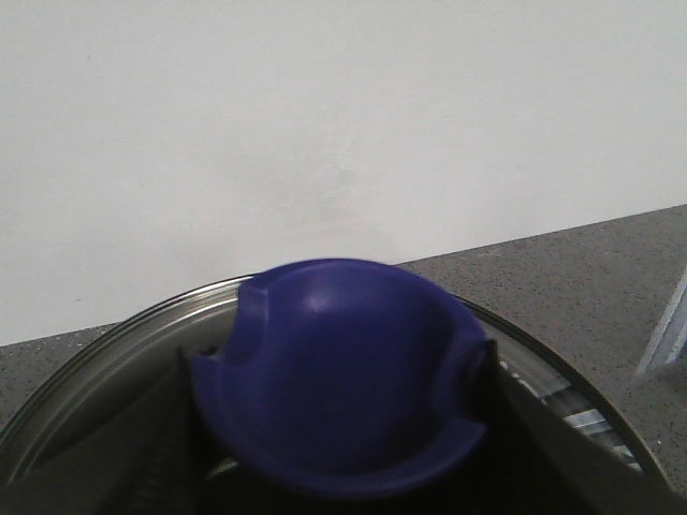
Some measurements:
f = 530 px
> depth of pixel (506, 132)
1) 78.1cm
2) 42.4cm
2
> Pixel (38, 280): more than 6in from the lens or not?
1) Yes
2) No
1
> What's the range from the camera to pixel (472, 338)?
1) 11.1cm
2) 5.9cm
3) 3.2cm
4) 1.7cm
1
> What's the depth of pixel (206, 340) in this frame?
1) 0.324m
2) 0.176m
2
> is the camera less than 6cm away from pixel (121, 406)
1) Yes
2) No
2
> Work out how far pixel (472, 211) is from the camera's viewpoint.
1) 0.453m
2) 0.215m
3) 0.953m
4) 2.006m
1
